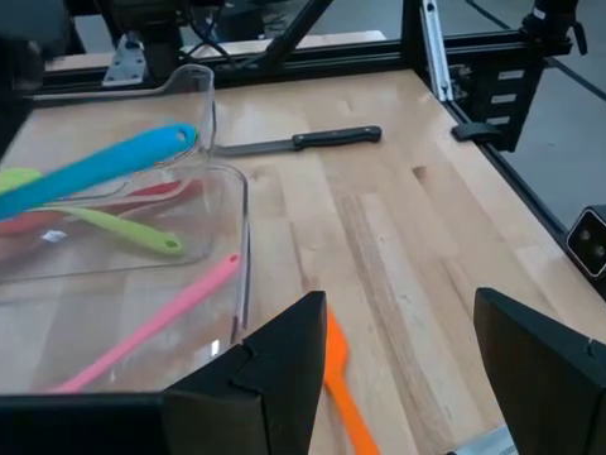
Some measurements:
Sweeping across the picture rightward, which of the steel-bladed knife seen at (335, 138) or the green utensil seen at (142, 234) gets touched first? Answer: the green utensil
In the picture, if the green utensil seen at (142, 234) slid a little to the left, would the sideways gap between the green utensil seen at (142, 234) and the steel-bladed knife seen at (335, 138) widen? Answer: yes
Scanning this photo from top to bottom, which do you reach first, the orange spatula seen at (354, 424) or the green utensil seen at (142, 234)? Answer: the green utensil
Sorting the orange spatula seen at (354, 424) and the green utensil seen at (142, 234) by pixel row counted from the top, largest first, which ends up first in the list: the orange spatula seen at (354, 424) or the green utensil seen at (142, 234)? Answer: the orange spatula
